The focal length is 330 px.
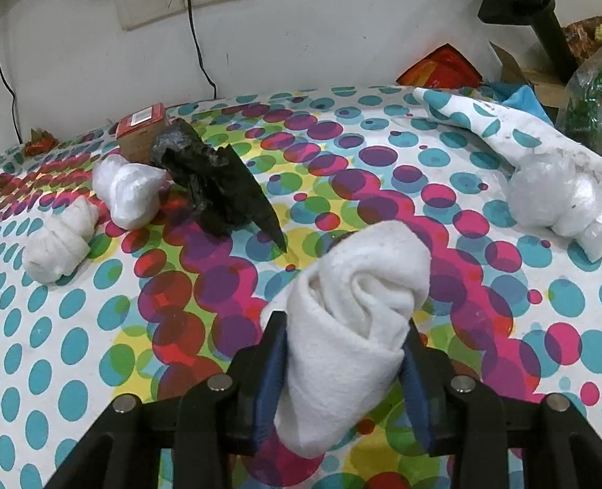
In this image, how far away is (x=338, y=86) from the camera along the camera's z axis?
12.82 inches

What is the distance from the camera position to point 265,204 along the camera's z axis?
156mm

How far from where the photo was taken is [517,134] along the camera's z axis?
180 millimetres

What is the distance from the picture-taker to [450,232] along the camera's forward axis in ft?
0.563

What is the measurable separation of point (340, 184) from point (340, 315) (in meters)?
0.135

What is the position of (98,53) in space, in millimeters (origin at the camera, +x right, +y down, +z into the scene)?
(-261, -229, 296)

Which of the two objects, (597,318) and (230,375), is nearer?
(230,375)

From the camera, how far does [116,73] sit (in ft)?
1.043

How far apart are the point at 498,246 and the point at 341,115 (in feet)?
0.603

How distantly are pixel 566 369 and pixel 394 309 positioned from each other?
0.100 meters

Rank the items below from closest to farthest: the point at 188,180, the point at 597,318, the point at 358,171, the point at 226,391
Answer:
the point at 226,391 → the point at 597,318 → the point at 188,180 → the point at 358,171

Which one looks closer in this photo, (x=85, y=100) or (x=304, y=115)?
(x=304, y=115)

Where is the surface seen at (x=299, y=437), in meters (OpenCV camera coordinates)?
(-0.002, 0.067, 0.100)

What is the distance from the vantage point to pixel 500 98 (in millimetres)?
259

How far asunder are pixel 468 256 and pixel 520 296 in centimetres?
3.7

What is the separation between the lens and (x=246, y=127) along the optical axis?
0.288m

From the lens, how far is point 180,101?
352mm

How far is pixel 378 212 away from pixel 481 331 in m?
0.093

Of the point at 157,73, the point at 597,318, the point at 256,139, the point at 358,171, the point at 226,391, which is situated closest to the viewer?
the point at 226,391

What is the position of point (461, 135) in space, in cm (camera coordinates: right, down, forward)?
(13.2, -9.0, 23.6)

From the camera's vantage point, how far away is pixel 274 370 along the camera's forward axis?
92 mm

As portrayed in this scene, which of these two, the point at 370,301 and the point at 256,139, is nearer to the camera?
the point at 370,301

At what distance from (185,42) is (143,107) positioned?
0.345 feet
